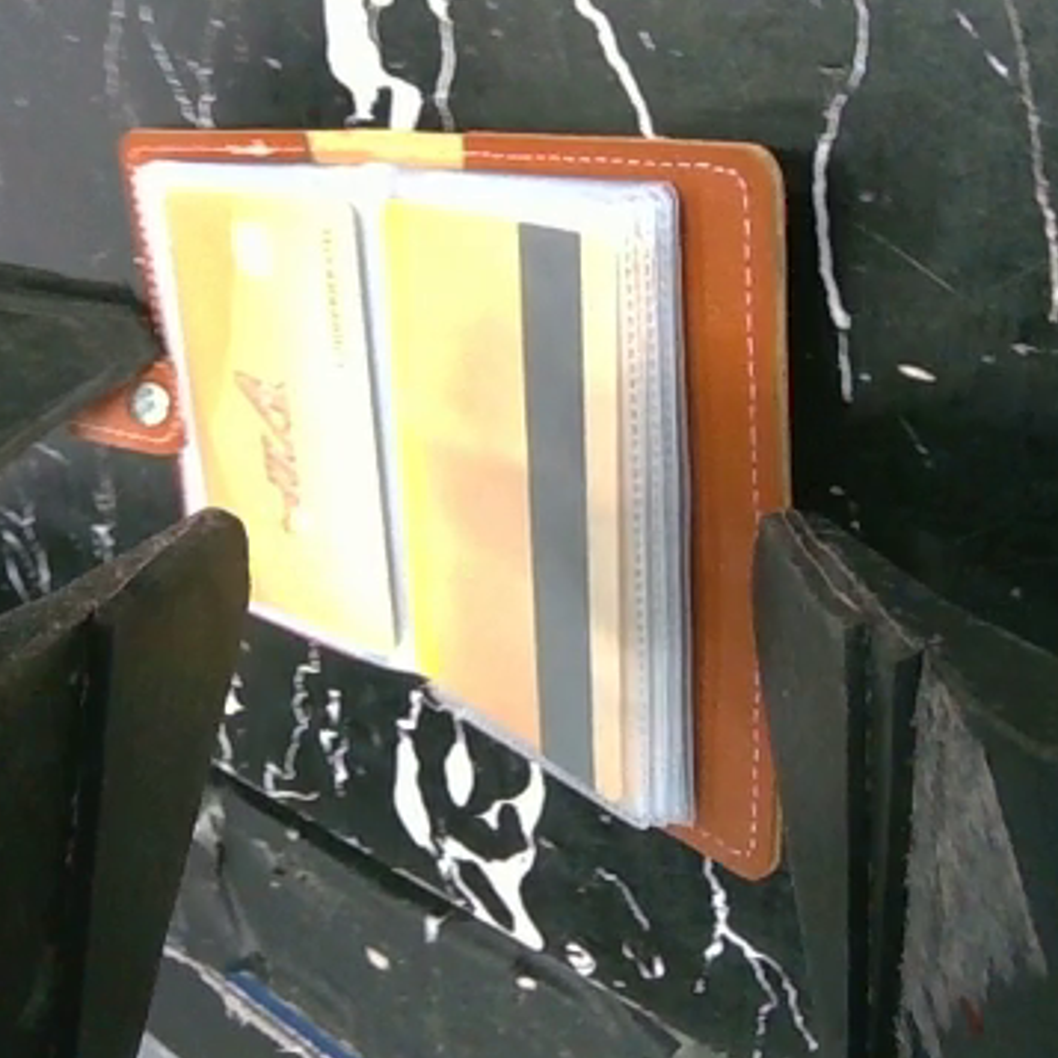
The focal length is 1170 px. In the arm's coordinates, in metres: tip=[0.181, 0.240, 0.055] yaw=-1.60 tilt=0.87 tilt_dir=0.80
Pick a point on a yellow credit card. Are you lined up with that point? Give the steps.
Yellow credit card: at (265, 268)
Going straight down, the gripper lands at: (592, 484)
Gap right in the image ≈ -0.077 m
Gap up in the image ≈ 0.019 m
Image right, in the arm's axes = (cos(yaw), sin(yaw)) = (cos(-1.60), sin(-1.60)) = (-0.029, -1.000)
Image up, in the arm's axes = (-sin(yaw), cos(yaw)) = (1.000, -0.029)
Move = gap right × image right + gap up × image up = -0.077 × (-0.029, -1.000) + 0.019 × (1.000, -0.029) = (0.021, 0.076) m
Goal = tip + move = (0.181, 0.240) + (0.021, 0.076) = (0.202, 0.316) m
Distance to move = √(0.021² + 0.076²) = 0.079 m
Lined up (within 0.02 m)? 0.079 ≥ 0.02, so no
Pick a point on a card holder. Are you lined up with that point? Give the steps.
Card holder: at (730, 460)
Going straight down, the gripper lands at: (592, 484)
Gap right in the image ≈ 0.017 m
Gap up in the image ≈ 0.005 m
Image right, in the arm's axes = (cos(yaw), sin(yaw)) = (cos(-1.60), sin(-1.60)) = (-0.029, -1.000)
Image up, in the arm's axes = (-sin(yaw), cos(yaw)) = (1.000, -0.029)
Move = gap right × image right + gap up × image up = 0.017 × (-0.029, -1.000) + 0.005 × (1.000, -0.029) = (0.005, -0.017) m
Goal = tip + move = (0.181, 0.240) + (0.005, -0.017) = (0.186, 0.223) m
Distance to move = √(0.005² + (-0.017)²) = 0.018 m
Lined up (within 0.02 m)? 0.018 < 0.02, so yes
